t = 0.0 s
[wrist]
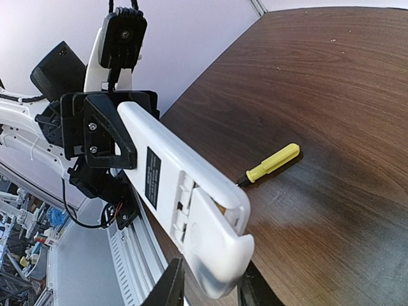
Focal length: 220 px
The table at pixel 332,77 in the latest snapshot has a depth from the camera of 31.5 centimeters.
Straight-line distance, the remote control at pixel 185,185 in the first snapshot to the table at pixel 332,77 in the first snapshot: 34.4 centimeters.
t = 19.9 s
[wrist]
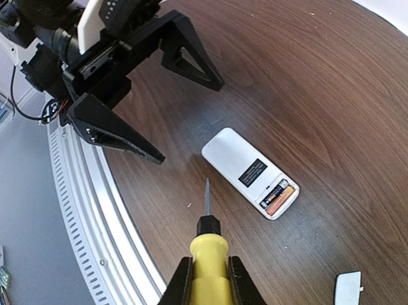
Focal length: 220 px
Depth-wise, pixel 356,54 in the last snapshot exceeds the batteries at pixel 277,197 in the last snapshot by 7.2 centimeters.
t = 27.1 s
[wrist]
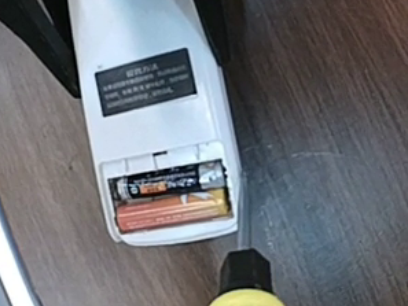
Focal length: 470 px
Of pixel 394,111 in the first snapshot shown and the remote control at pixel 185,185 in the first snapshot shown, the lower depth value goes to the remote control at pixel 185,185 in the first snapshot shown.
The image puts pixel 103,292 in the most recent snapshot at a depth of 19.3 centimeters.
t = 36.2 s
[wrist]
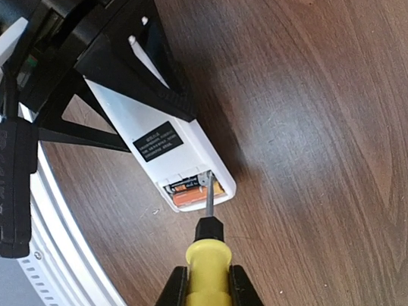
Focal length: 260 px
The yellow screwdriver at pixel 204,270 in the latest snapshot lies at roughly 8.6 centimeters from the camera.
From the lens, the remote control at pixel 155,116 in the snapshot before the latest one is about 16.4 centimeters away.
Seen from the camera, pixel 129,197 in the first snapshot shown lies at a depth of 47.0 centimeters.
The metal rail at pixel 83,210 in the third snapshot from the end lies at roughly 31.0 centimeters from the camera.
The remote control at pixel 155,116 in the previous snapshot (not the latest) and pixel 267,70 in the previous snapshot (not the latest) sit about 6.1 centimeters from each other.
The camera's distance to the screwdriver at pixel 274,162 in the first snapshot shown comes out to 28.3 centimeters.
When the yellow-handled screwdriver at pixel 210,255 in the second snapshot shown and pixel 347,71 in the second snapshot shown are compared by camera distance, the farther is pixel 347,71 in the second snapshot shown.
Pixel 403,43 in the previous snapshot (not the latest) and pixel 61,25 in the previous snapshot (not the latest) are 15.1 centimeters apart.
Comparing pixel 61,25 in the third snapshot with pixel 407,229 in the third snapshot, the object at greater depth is pixel 407,229 in the third snapshot.
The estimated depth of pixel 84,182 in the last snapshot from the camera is 21.4 centimeters.
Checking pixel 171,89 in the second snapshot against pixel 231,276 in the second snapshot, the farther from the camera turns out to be pixel 171,89 in the second snapshot.
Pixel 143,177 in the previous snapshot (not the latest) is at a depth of 16.9 centimeters.
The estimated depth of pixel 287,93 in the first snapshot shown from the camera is 36.2 centimeters.
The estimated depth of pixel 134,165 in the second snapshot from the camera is 32.4 centimeters.
